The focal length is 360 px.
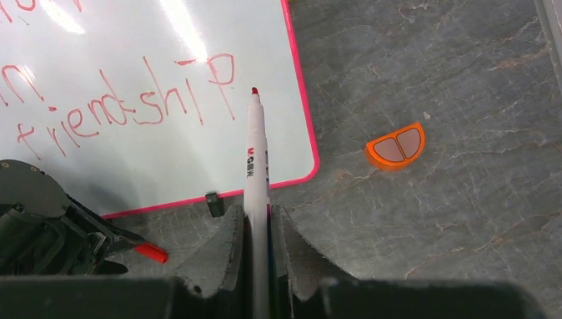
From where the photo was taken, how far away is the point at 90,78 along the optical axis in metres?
0.35

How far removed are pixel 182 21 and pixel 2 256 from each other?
235 mm

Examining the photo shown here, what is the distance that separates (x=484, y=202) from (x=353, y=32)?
25.9 centimetres

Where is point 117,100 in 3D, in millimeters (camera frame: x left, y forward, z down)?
(167, 359, -60)

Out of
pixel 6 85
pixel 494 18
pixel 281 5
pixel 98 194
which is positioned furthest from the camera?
pixel 494 18

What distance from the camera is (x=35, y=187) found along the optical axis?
0.25 meters

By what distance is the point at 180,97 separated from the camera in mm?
358

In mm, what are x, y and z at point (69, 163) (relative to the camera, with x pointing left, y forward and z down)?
(239, 394, 4)

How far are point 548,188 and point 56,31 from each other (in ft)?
1.73

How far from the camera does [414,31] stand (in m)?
0.47

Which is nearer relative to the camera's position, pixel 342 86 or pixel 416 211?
pixel 416 211

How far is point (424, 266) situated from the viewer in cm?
39.7

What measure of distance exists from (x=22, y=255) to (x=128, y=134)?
6.29 inches

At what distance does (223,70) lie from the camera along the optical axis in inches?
13.57

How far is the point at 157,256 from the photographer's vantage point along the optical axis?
428 millimetres

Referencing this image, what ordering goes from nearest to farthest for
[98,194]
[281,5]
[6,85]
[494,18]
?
[281,5]
[6,85]
[98,194]
[494,18]

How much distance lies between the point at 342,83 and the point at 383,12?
11.2cm

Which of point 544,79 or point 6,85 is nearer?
point 6,85

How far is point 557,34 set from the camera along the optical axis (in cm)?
44.6

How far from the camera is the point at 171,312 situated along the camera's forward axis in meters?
0.03

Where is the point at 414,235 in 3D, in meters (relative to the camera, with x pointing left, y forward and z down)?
(-0.149, 0.407, 0.085)

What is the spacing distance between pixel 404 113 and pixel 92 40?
0.35m

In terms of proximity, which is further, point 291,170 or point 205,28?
point 291,170
